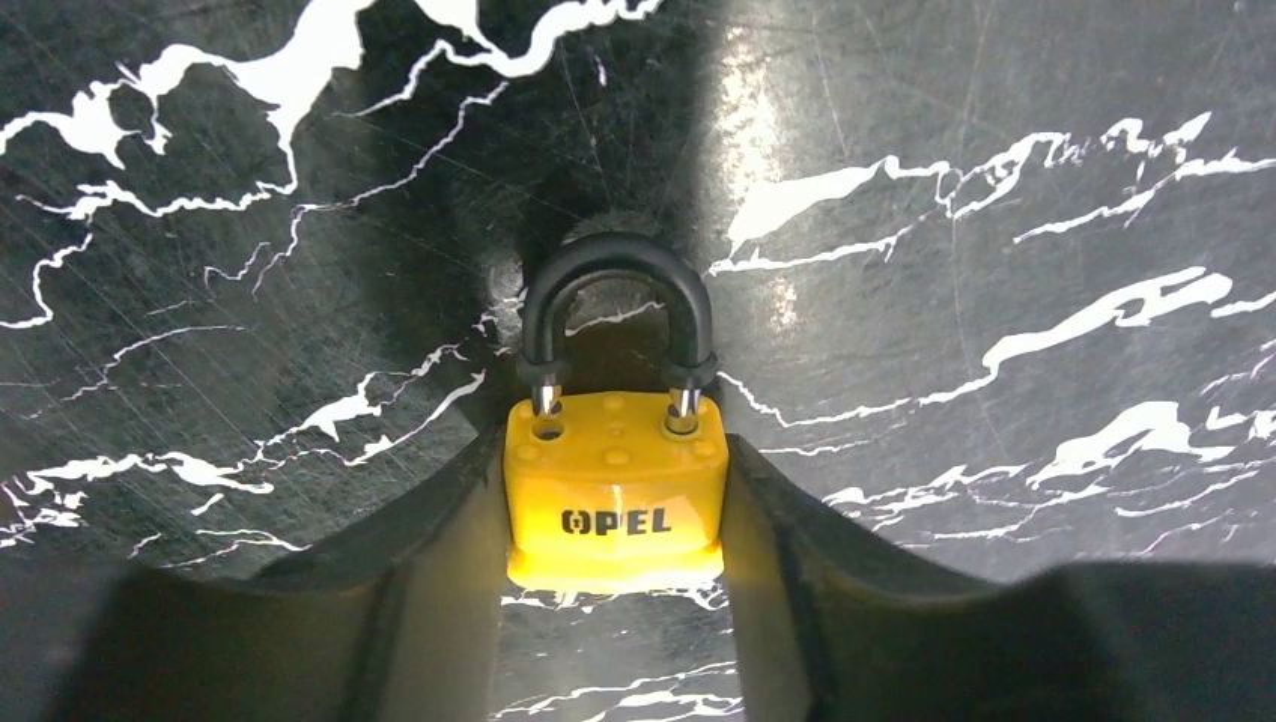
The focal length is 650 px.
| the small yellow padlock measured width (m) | 0.043 |
